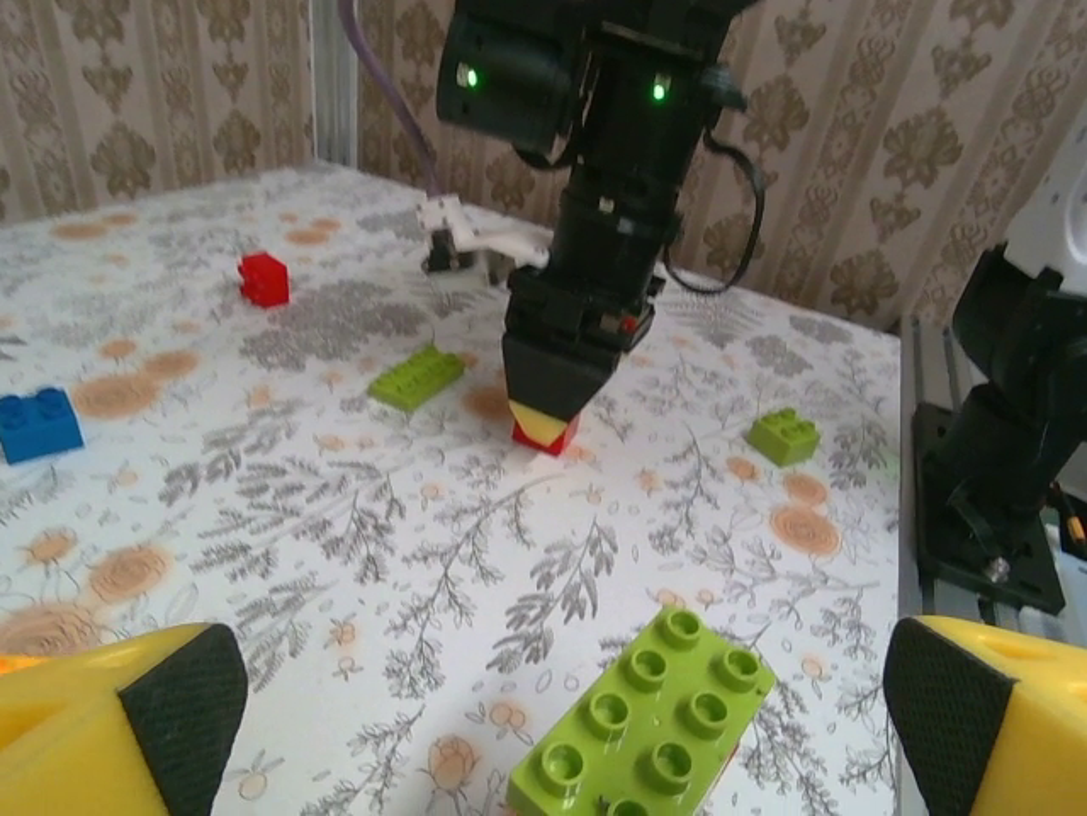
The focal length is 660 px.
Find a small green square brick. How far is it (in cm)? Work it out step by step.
Location: (783, 434)
Edges: (759, 419), (811, 455)
Size in the image = √((811 − 759)² + (455 − 419)²) = 63 px
True size ≈ 4.0 cm
Distance = focal length × true size ÷ size in the image = 660 × 4.0 ÷ 63 = 41.9 cm
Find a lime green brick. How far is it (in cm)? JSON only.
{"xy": [428, 373], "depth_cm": 43.1}
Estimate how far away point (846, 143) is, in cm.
63.3
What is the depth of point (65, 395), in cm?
34.2
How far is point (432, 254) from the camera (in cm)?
36.4
